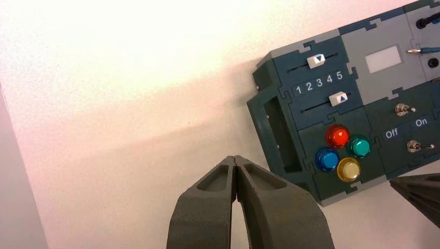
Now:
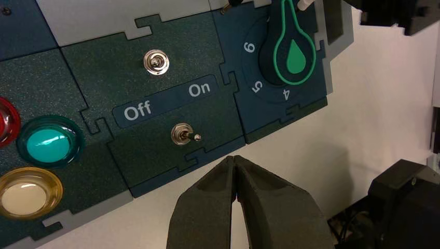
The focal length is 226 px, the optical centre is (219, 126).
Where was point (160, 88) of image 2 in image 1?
[402, 122]
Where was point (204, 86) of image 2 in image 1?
[424, 120]
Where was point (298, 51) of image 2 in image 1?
out of view
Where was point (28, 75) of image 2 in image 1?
[353, 117]
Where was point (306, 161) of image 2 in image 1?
out of view
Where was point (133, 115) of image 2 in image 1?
[389, 135]
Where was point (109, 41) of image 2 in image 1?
[381, 101]
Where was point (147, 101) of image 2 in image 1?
[396, 128]
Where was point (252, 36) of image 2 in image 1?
out of view
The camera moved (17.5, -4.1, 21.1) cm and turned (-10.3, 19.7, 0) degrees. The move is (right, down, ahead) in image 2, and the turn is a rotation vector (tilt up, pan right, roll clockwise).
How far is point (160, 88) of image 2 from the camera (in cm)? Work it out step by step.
Match in image 1: (402, 122)
Lens distortion: small
Corrected for the turn = (402, 122) rotated by (10.3, -19.7, 0) degrees = (300, 85)
Disparity in x = 300 − 160 = 140 px
Pixels from centre = 300 − 219 = 81 px
Depth = (focal length × move right − pixels from centre × move ahead) / disparity = (226 × 17.5 − 81 × 21.1) / 140 = (3955 − 1709.1) / 140 = 2245.9 / 140 = 16.0 cm
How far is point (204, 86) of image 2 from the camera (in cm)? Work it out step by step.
Match in image 1: (424, 120)
Lens distortion: small
Corrected for the turn = (424, 120) rotated by (10.3, -19.7, 0) degrees = (315, 84)
Disparity in x = 315 − 204 = 111 px
Pixels from centre = 315 − 219 = 96 px
Depth = (focal length × move right − pixels from centre × move ahead) / disparity = (226 × 17.5 − 96 × 21.1) / 111 = (3955 − 2025.6) / 111 = 1929.4 / 111 = 17.4 cm
